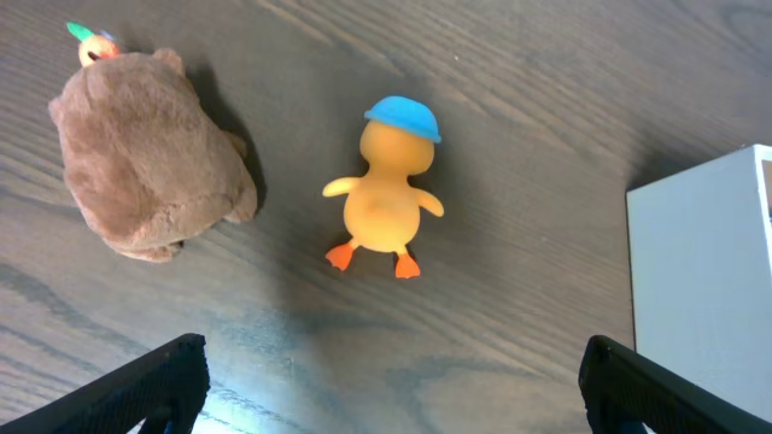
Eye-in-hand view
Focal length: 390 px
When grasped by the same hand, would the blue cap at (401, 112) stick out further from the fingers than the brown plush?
No
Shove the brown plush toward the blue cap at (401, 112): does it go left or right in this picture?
Right
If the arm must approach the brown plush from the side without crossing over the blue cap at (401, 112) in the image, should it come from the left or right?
Left
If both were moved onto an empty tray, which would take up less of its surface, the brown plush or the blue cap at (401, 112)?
The blue cap
